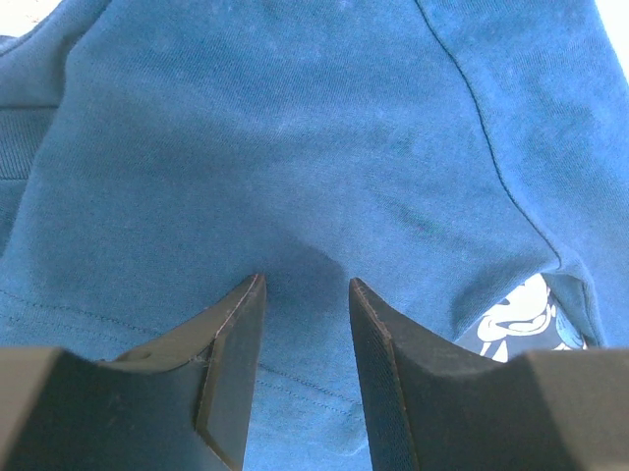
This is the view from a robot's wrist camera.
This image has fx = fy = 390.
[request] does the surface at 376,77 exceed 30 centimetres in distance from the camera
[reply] no
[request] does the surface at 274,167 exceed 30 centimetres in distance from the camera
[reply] no
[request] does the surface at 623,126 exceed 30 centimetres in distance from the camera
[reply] no
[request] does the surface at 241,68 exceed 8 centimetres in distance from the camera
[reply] yes
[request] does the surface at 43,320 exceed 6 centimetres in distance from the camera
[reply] yes
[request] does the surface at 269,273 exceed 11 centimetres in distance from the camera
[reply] yes
